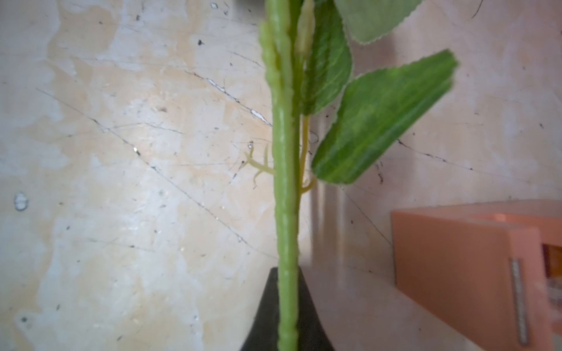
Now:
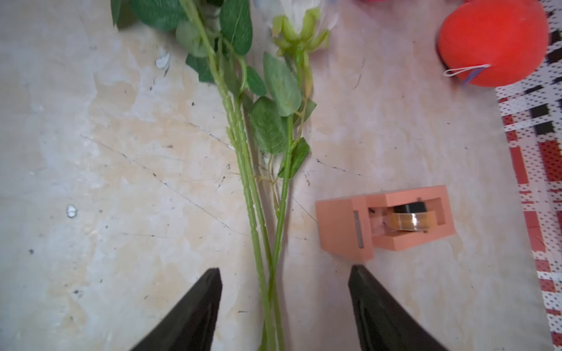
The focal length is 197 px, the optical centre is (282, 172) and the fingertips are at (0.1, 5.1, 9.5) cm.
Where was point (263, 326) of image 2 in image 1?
out of view
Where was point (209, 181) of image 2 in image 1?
[219, 167]
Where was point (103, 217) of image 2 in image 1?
[64, 213]
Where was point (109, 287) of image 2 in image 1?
[69, 318]
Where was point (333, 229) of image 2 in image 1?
[431, 269]
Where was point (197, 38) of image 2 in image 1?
out of view
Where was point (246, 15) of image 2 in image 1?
out of view
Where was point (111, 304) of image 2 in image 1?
[70, 343]
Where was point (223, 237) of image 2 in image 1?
[238, 257]
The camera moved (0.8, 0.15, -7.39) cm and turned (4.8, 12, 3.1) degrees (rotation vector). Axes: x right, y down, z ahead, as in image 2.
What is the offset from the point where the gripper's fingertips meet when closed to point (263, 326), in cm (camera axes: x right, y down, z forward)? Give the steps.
Same point in image 1: out of view, so can't triangulate
Depth by eye ≈ 16.7 cm
Right of the camera ≈ -1.6 cm
Down from the camera ≈ 12.2 cm
From the fingertips = (right, down, depth) - fingertips = (-1.6, 12.2, 16.7) - (0.1, 5.1, 9.5) = (-1.7, 7.1, 7.2) cm
Between the fingers? no
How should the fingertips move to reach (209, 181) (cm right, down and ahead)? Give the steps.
Same point in image 1: (219, 167)
Lens distortion: small
Without the rotation = (219, 167) rotated by (-4.8, -12, -3.1) degrees = (170, 189)
Shift in x = 170 - 209 = -39 px
Pixels from centre = 170 - 282 = -112 px
Depth = (focal length × move right - pixels from centre × move ahead) / shift = (197 × 0.8 - (-112) × (-7.39)) / (-39) = (157.6 - 827.68) / (-39) = -670.08 / (-39) = 17.2 cm
Right of the camera ≈ -6.5 cm
Down from the camera ≈ 0.7 cm
From the fingertips = (right, down, depth) - fingertips = (-6.5, 0.7, 17.2) - (0.1, 5.1, 9.5) = (-6.6, -4.4, 7.7) cm
Between the fingers? no
